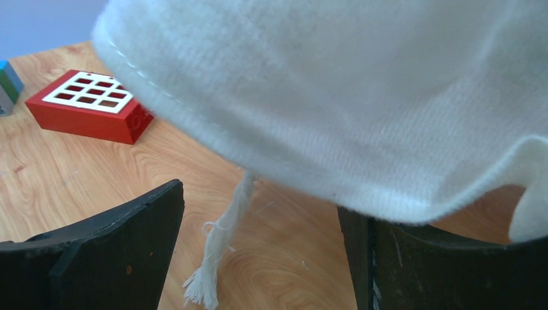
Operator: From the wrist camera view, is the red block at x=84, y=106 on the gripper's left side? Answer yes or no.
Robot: yes
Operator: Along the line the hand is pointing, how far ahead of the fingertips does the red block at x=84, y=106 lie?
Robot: roughly 11.0 cm
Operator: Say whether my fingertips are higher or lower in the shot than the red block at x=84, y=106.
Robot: lower
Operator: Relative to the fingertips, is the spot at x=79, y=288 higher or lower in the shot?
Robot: lower
